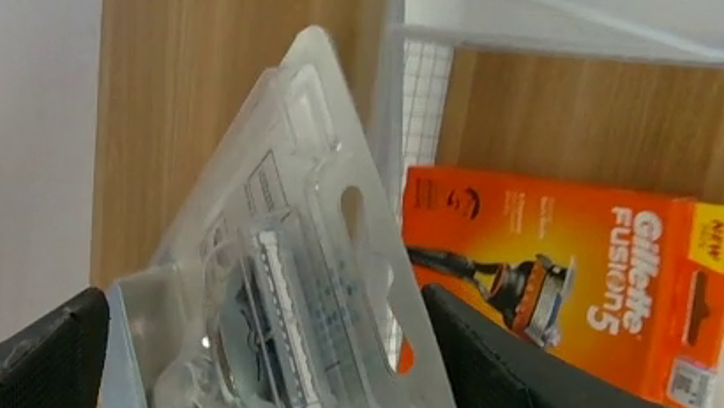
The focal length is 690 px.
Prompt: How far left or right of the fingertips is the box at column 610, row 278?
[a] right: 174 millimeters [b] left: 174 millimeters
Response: [a]

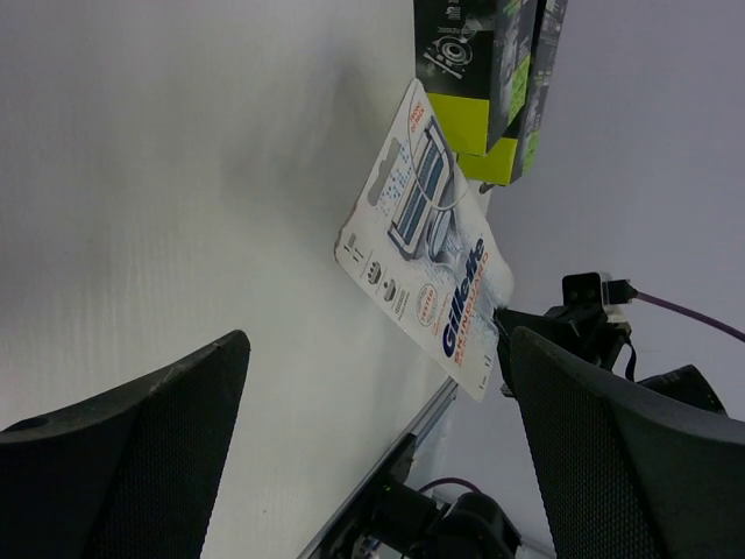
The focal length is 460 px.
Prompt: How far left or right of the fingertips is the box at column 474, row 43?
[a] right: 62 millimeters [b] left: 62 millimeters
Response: [a]

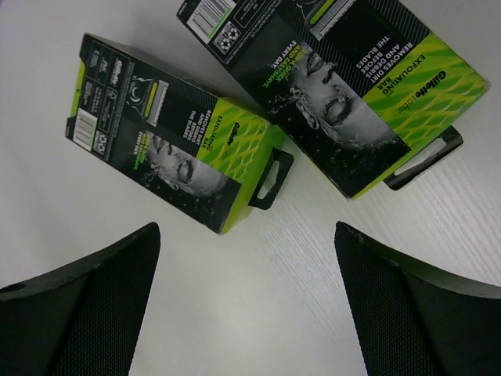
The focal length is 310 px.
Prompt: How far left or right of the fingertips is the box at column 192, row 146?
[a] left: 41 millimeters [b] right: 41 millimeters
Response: [a]

